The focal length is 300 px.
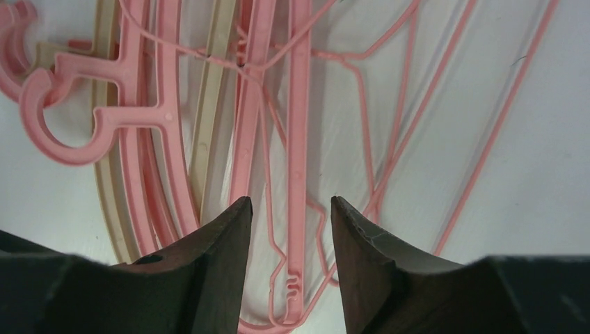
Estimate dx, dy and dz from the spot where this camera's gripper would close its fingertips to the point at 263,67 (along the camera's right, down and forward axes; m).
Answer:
(-0.020, -0.089, 0.066)

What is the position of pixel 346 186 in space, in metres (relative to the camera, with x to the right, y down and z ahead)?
(0.045, 0.015, 0.254)

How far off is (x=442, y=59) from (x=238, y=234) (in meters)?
0.202

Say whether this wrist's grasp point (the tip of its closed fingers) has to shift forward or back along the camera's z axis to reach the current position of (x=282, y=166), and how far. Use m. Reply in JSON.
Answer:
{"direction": "forward", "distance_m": 0.107}

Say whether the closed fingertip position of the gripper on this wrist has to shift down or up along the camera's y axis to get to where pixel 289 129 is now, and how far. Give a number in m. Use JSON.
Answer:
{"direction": "up", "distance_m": 0.046}

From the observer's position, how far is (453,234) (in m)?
0.252

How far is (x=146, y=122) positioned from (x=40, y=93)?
0.282ft

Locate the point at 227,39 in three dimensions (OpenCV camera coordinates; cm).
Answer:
(-4.8, -9.4, 21.9)

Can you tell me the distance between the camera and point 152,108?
229mm

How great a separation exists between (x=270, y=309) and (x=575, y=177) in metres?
0.279

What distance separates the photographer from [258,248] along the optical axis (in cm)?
27.6

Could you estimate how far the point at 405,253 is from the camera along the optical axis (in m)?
0.079

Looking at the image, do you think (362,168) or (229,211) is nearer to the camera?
(229,211)

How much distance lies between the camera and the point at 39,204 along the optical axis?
296 millimetres

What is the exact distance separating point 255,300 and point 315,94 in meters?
0.200

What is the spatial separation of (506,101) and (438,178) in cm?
7.5

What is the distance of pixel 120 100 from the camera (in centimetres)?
23.5

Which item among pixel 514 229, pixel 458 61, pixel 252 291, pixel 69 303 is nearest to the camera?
pixel 69 303

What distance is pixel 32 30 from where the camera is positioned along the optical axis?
0.256 m

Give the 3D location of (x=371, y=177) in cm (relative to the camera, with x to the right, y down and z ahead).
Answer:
(6.4, 0.7, 25.0)

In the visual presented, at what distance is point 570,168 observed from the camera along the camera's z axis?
0.754 ft

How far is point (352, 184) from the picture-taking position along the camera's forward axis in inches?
9.97

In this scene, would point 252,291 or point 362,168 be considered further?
point 252,291

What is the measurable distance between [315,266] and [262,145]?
0.120 metres

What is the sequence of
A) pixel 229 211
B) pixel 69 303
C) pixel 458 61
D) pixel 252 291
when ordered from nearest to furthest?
pixel 69 303 < pixel 229 211 < pixel 458 61 < pixel 252 291

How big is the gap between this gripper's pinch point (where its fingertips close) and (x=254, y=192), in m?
0.119

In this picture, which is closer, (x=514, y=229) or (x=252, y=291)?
(x=514, y=229)
